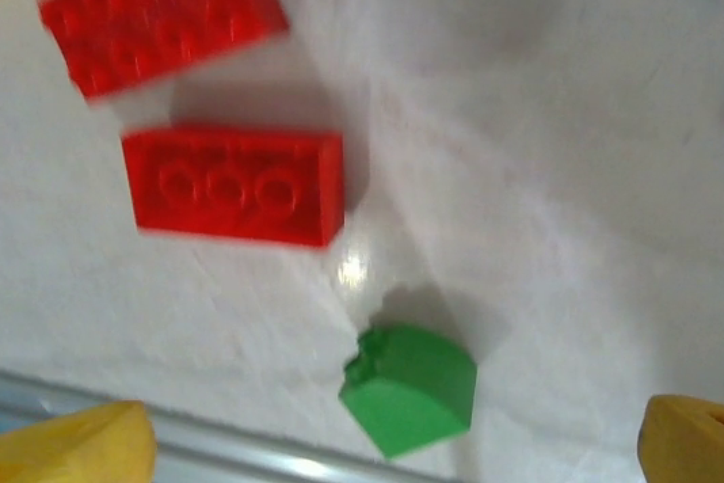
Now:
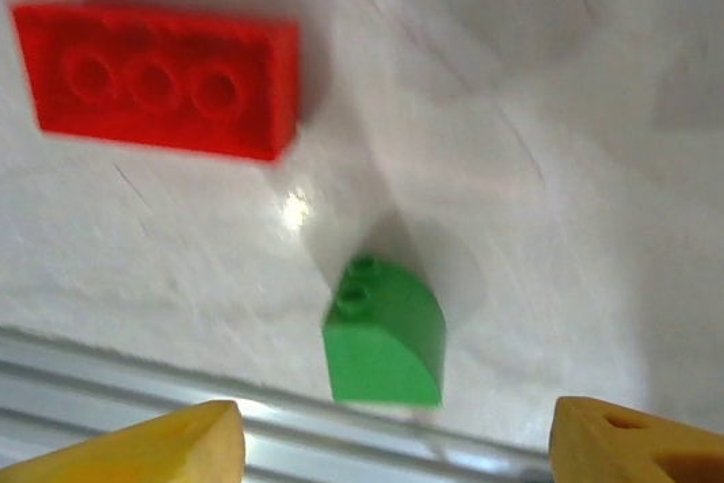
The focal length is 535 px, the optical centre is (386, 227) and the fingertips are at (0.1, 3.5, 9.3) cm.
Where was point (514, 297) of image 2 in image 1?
[543, 359]
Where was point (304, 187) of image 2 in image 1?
[350, 267]
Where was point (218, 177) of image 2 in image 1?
[278, 260]
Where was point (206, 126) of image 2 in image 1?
[268, 220]
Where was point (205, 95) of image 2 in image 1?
[267, 196]
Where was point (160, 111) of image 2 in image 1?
[231, 210]
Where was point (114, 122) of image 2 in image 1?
[195, 220]
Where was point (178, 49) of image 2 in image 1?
[246, 161]
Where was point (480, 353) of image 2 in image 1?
[515, 412]
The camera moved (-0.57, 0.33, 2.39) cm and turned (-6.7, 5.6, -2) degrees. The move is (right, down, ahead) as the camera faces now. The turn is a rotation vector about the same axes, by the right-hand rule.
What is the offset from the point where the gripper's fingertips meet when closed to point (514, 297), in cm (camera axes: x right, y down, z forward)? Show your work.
Match in image 1: (543, 359)
Lens distortion: small
With the camera's turn undone = (543, 359) rotated by (6.7, -5.6, 2) degrees = (481, 296)
Parallax in x = 481 - 514 = -33 px
Pixels from centre = 481 - 386 = 95 px
Depth = (focal length * move right - pixels from centre * move ahead) / parallax = (535 * (-0.57) - 95 * 2.39) / (-33) = (-304.95 - 227.05) / (-33) = -532 / (-33) = 16.1 cm
Right of the camera = (x - centre x) * depth / focal length = (514 - 386) * 16.1 / 535 = 3.9 cm
Down from the camera = (y - centre y) * depth / focal length = (297 - 227) * 16.1 / 535 = 2.1 cm
Offset = (right, down, depth) - fingertips = (3.9, 2.1, 16.1) - (0.1, 3.5, 9.3) = (3.8, -1.4, 6.8) cm
Is that point where the fingertips would close? no
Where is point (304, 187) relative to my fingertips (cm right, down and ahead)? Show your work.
Match in image 1: (350, 267)
Lens distortion: small
With the camera's turn undone = (350, 267) rotated by (6.7, -5.6, 2) degrees = (297, 202)
Parallax in y = 202 - 187 = 15 px
Pixels from centre = 202 - 227 = -25 px
Depth = (focal length * move down - pixels from centre * move ahead) / parallax = (535 * 0.33 - (-25) * 2.39) / 15 = (176.55 - (-59.75)) / 15 = 236.3 / 15 = 15.8 cm
Right of the camera = (x - centre x) * depth / focal length = (304 - 386) * 15.8 / 535 = -2.4 cm
Down from the camera = (y - centre y) * depth / focal length = (187 - 227) * 15.8 / 535 = -1.2 cm
Offset = (right, down, depth) - fingertips = (-2.4, -1.2, 15.8) - (0.1, 3.5, 9.3) = (-2.5, -4.7, 6.5) cm
Is that point where the fingertips would close? no
